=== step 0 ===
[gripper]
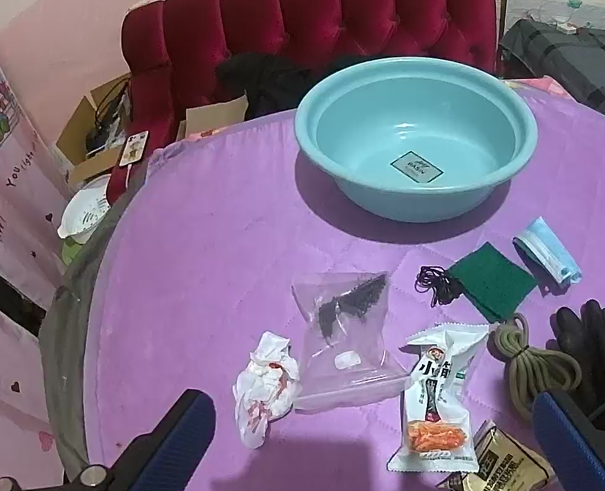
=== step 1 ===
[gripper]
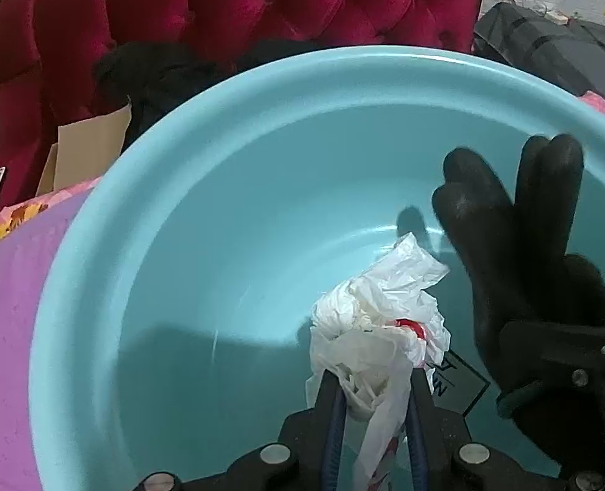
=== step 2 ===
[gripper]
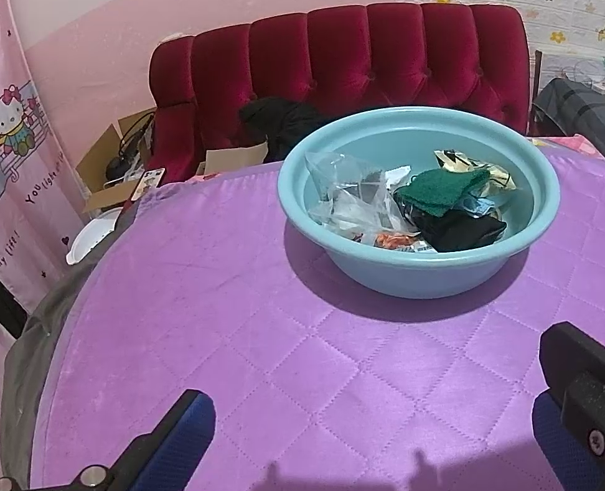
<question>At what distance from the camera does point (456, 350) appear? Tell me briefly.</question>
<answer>The camera depth at point (456, 350) is 30.1 centimeters.</answer>
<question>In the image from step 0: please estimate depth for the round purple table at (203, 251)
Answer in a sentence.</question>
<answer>The round purple table at (203, 251) appears at a camera distance of 44.8 centimeters.</answer>
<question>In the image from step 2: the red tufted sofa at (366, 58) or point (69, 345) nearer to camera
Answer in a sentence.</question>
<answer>Checking the red tufted sofa at (366, 58) against point (69, 345), the one with less depth is point (69, 345).</answer>
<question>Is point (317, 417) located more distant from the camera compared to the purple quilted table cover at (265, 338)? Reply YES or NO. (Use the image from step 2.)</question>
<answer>NO</answer>
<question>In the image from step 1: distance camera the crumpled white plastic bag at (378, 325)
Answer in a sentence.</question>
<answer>The camera sees the crumpled white plastic bag at (378, 325) at a depth of 11.9 centimeters.</answer>
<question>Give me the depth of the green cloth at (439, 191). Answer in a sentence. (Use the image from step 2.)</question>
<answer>The estimated depth of the green cloth at (439, 191) from the camera is 32.7 centimeters.</answer>
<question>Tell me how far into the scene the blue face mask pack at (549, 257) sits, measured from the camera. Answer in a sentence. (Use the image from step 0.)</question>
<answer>The camera depth at the blue face mask pack at (549, 257) is 32.0 centimeters.</answer>
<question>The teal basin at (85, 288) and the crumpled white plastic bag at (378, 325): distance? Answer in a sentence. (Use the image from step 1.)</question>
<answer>The vector from the teal basin at (85, 288) to the crumpled white plastic bag at (378, 325) has a length of 9.8 centimeters.</answer>
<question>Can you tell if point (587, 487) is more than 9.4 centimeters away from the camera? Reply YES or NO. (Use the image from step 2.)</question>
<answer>NO</answer>
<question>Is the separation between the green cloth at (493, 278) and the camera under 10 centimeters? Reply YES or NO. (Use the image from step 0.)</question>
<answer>NO</answer>
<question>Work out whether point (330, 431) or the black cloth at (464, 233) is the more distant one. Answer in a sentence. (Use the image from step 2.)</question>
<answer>Ranking point (330, 431) and the black cloth at (464, 233) by depth, the farther comes out as the black cloth at (464, 233).</answer>
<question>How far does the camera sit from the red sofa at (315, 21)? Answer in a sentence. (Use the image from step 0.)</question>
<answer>The estimated depth of the red sofa at (315, 21) from the camera is 106.5 centimeters.</answer>
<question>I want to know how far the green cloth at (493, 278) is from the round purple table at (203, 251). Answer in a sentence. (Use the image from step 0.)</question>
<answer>A straight line from the green cloth at (493, 278) to the round purple table at (203, 251) would be 32.5 centimeters long.</answer>
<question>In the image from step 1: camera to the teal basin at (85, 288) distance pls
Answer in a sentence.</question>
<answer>The teal basin at (85, 288) lies at roughly 11.3 centimeters from the camera.</answer>
